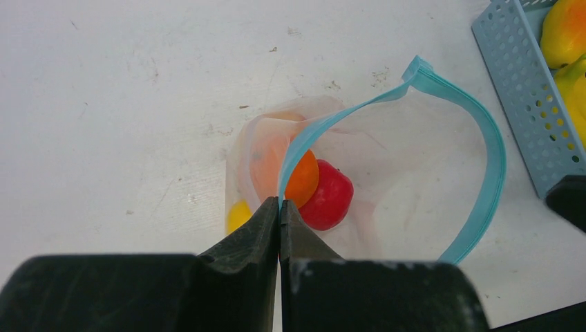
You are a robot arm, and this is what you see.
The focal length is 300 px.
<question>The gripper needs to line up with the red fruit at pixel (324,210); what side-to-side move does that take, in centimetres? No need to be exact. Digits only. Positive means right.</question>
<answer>+4</answer>
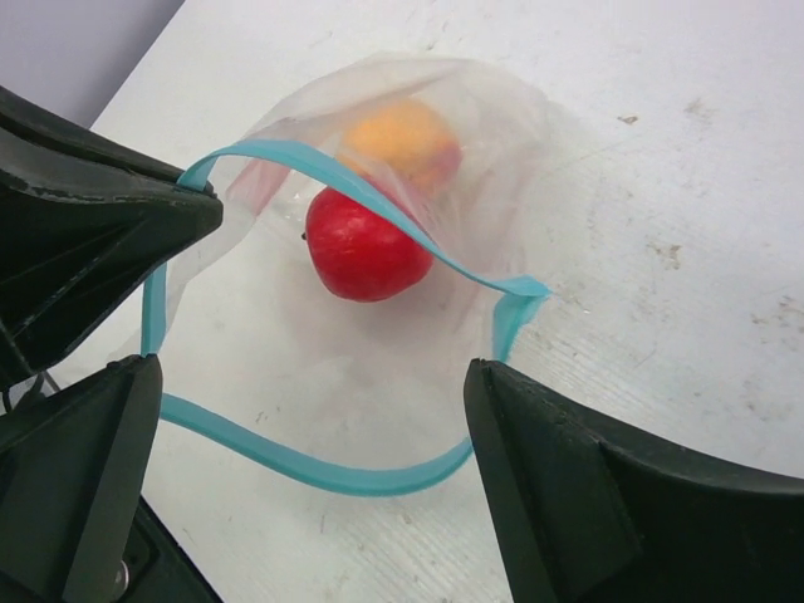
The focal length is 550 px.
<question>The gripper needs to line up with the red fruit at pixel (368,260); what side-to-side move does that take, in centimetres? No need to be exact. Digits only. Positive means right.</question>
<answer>+3</answer>
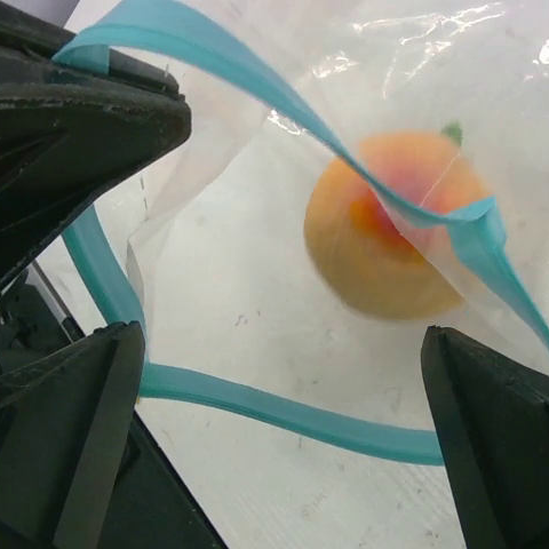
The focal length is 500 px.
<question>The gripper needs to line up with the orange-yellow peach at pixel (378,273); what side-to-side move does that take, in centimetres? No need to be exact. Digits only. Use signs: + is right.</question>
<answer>+5</answer>
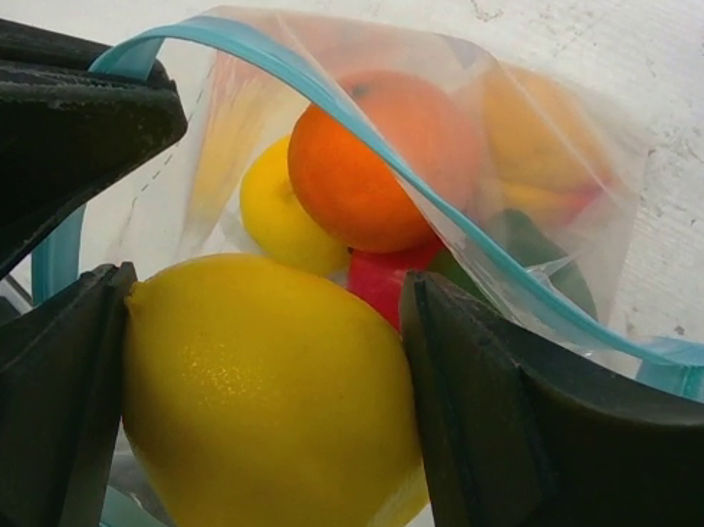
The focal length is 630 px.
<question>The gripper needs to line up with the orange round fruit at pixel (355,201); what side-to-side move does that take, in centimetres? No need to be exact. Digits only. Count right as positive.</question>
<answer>+3</answer>
